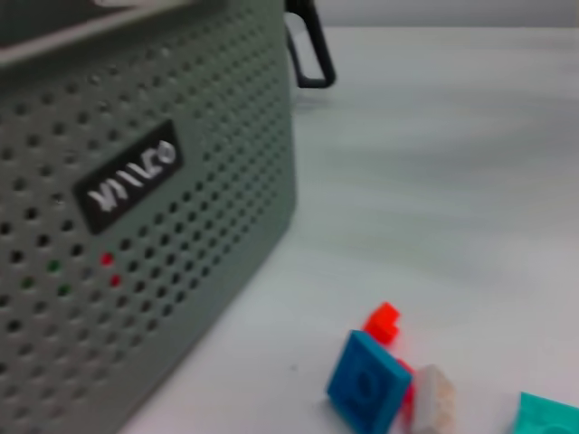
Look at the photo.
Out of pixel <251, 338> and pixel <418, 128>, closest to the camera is pixel <251, 338>.
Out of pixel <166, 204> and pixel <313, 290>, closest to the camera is pixel <166, 204>.
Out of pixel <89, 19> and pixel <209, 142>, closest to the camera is pixel <209, 142>.
